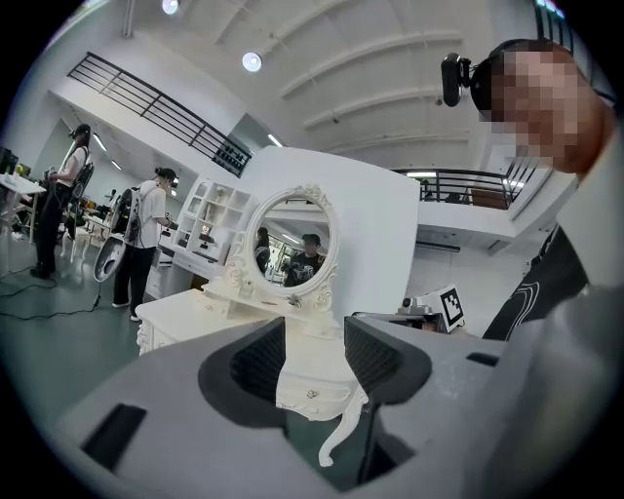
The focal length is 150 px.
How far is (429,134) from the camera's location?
325.1cm

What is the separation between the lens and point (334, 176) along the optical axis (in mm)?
1524

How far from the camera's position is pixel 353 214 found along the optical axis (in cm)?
121.3

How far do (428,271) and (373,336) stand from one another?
3879mm

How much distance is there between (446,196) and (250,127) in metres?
5.896

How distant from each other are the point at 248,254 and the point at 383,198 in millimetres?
1111

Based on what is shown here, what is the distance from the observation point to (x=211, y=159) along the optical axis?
2.930 metres

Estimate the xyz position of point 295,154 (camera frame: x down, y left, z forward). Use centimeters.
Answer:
(-155.2, 30.4, 221.9)

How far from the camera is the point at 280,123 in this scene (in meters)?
4.104

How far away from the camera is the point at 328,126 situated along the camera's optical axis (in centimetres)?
437.9

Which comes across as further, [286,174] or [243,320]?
[286,174]

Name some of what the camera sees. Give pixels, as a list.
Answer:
- knob [313, 394]

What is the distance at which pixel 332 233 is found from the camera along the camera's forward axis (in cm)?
90.9

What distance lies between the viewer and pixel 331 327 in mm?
763

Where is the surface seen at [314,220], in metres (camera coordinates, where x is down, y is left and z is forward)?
(-0.171, -0.003, 0.953)

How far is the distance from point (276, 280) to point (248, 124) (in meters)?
5.366

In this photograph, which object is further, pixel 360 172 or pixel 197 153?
pixel 197 153

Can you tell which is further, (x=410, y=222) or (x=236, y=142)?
(x=236, y=142)
